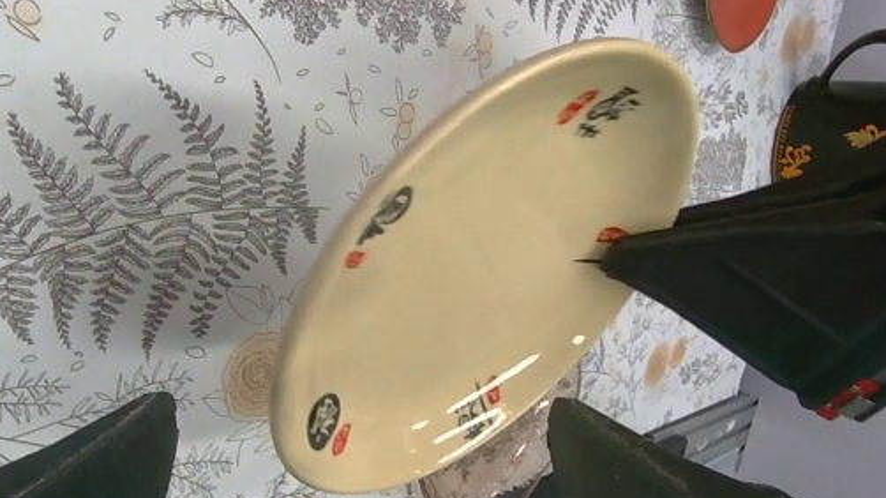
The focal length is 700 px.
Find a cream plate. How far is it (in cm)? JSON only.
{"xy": [449, 302], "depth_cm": 21.6}
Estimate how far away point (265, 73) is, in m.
0.26
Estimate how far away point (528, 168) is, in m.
0.19
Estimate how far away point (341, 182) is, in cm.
29.9
